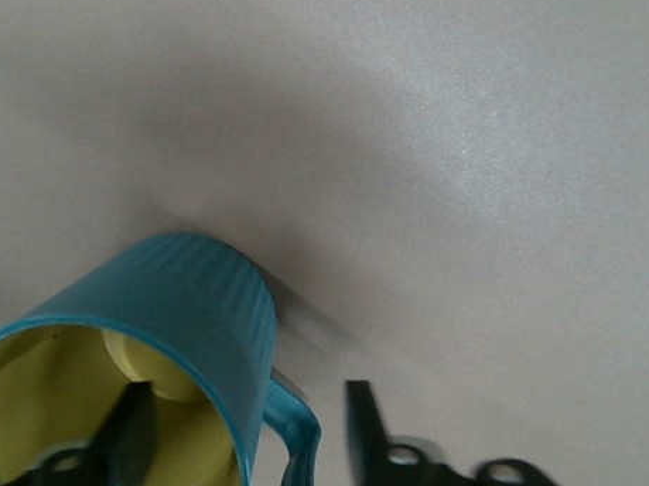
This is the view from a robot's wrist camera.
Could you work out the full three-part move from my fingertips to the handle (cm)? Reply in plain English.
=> I'd say 1.4 centimetres right, 3.1 centimetres down and 5.0 centimetres forward.
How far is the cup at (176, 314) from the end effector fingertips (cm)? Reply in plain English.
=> Estimated at 4.1 centimetres.
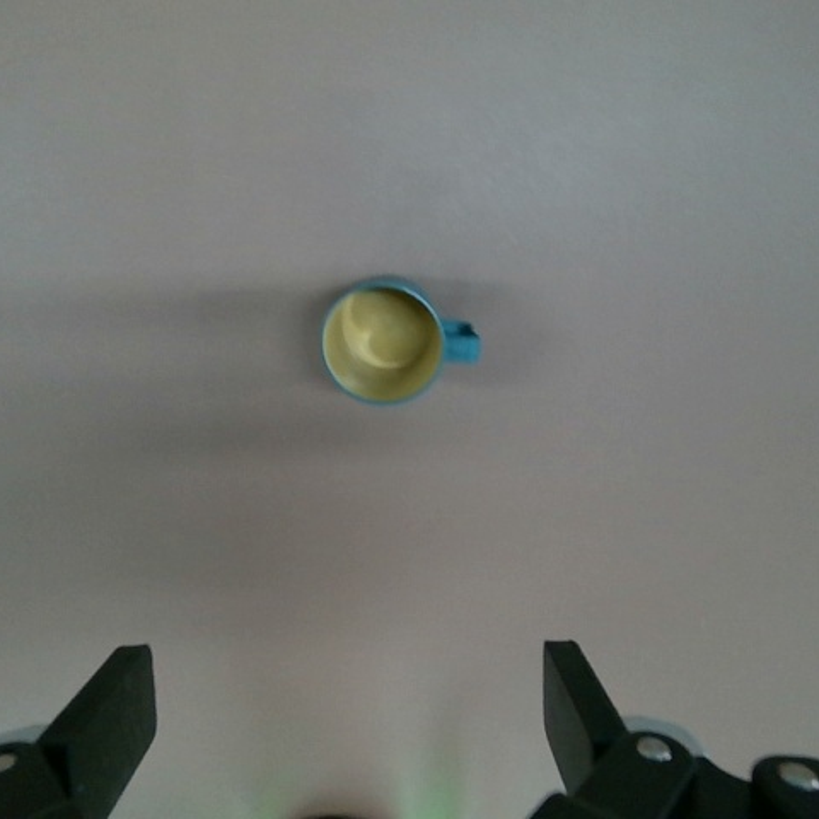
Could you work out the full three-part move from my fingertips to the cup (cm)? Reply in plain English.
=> I'd say 0.9 centimetres right, 7.3 centimetres up and 37.5 centimetres forward.
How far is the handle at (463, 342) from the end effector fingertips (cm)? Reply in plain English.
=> Estimated at 31.0 centimetres.
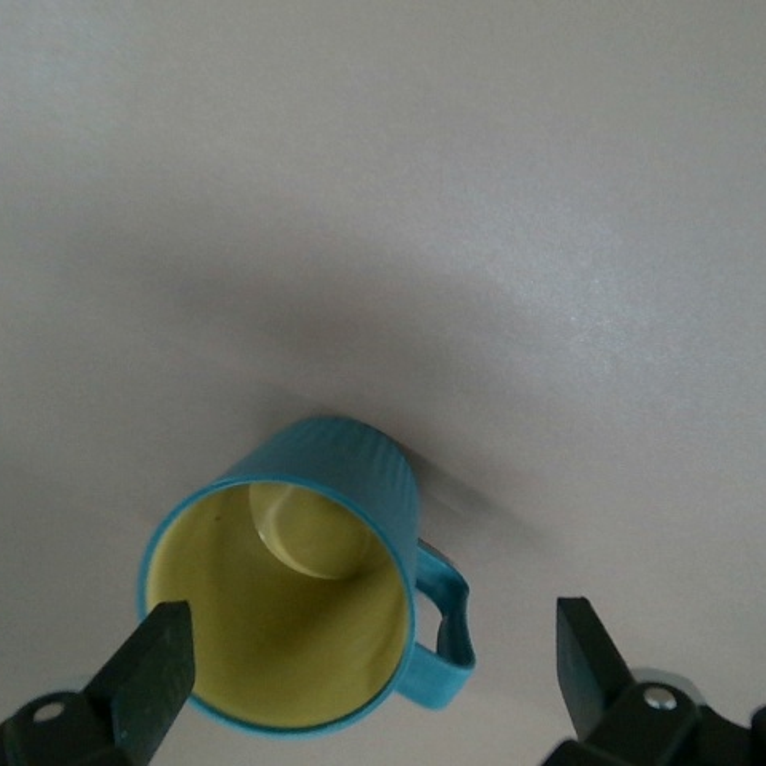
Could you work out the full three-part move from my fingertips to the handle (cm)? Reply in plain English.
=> I'd say 1.8 centimetres right, 3.4 centimetres down and 2.5 centimetres forward.
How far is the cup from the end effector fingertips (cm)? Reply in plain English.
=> Estimated at 11.9 centimetres.
